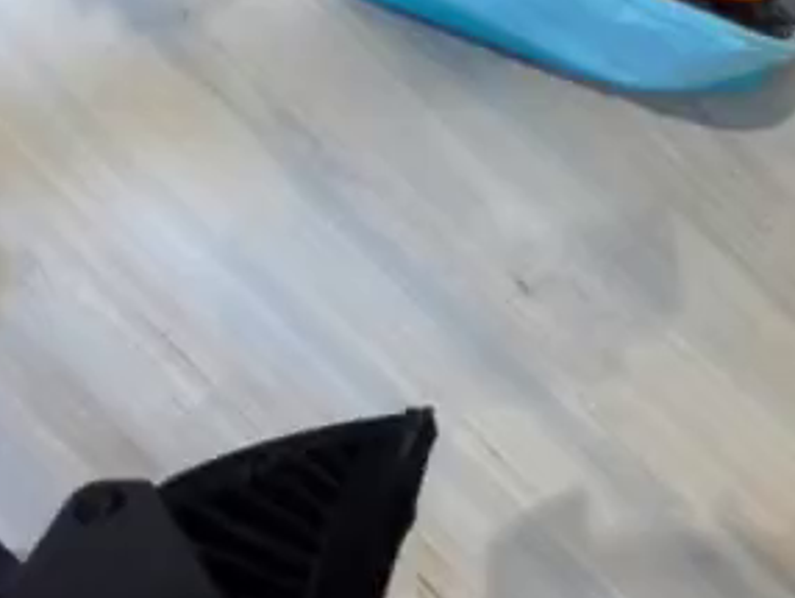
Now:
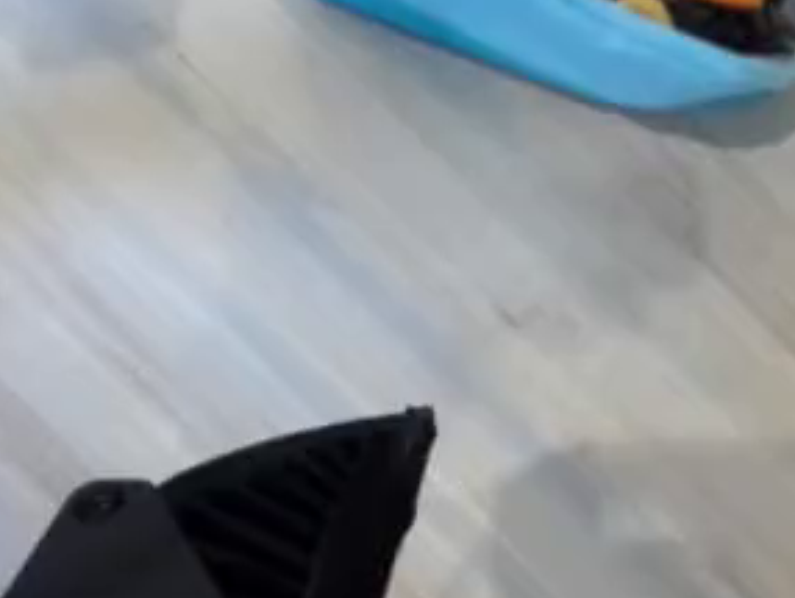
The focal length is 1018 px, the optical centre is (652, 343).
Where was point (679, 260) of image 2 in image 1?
[684, 233]
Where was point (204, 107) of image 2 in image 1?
[237, 89]
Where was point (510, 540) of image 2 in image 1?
[523, 498]
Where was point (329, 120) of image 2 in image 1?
[355, 102]
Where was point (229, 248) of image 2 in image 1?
[258, 220]
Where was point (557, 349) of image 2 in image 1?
[569, 315]
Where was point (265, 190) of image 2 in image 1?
[293, 166]
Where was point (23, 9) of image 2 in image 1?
out of view
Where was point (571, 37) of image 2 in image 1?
[587, 15]
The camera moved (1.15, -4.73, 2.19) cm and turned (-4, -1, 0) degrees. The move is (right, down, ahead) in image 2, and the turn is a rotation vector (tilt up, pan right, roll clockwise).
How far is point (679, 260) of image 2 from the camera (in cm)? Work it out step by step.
In image 1: (684, 233)
Lens distortion: small
Corrected for the turn = (684, 233) rotated by (4, 1, 0) degrees = (702, 160)
Shift in y = 160 - 260 = -100 px
Pixels from centre = 160 - 343 = -183 px
Depth = (focal length * move down - pixels from centre * move ahead) / shift = (1018 * (-4.73) - (-183) * 2.19) / (-100) = (-4815.14 - (-400.77)) / (-100) = -4414.37 / (-100) = 44.1 cm
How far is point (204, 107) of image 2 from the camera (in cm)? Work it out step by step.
In image 1: (237, 89)
Lens distortion: small
Corrected for the turn = (237, 89) rotated by (4, 1, 0) degrees = (249, 14)
Shift in y = 14 - 107 = -93 px
Pixels from centre = 14 - 343 = -329 px
Depth = (focal length * move down - pixels from centre * move ahead) / shift = (1018 * (-4.73) - (-329) * 2.19) / (-93) = (-4815.14 - (-720.51)) / (-93) = -4094.63 / (-93) = 44.0 cm
